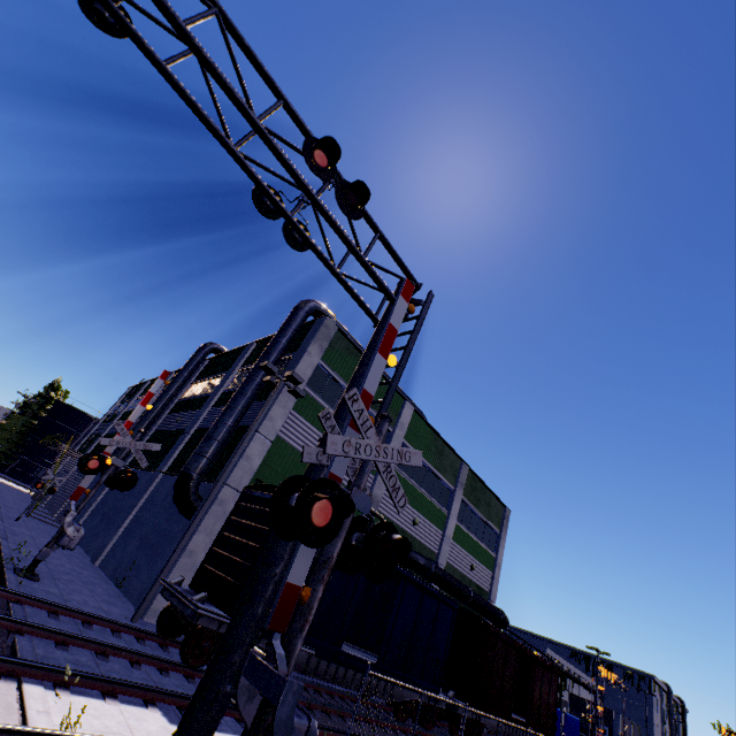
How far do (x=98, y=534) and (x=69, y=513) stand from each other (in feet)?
38.2

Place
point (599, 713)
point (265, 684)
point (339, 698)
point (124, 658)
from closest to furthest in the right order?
point (265, 684), point (124, 658), point (339, 698), point (599, 713)

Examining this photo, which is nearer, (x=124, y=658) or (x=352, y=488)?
(x=352, y=488)

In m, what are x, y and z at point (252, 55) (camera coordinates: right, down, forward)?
(-1.82, -4.93, 5.81)

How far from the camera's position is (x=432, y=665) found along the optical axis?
15.3 meters

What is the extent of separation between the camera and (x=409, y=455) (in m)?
5.61

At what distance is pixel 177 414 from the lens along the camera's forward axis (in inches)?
1051

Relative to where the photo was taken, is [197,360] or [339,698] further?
[197,360]

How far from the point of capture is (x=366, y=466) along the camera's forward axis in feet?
16.6

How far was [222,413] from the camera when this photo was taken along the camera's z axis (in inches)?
657

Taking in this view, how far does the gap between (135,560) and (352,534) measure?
15.3 meters

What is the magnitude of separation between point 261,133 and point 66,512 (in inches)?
531

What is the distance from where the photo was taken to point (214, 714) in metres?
4.34

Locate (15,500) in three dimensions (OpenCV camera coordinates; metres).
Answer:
(-27.16, 10.24, 28.36)

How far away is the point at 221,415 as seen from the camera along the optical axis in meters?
16.6

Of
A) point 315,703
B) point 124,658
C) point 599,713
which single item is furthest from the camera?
point 599,713

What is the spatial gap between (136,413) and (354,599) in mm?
10495

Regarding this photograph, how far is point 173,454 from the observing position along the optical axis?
21156 mm

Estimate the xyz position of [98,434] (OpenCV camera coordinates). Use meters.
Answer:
(-30.25, 7.42, 41.28)

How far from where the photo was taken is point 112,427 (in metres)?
38.9

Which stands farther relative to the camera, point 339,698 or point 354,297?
point 339,698

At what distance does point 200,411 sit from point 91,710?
18.5 meters

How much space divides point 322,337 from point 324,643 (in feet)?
43.5
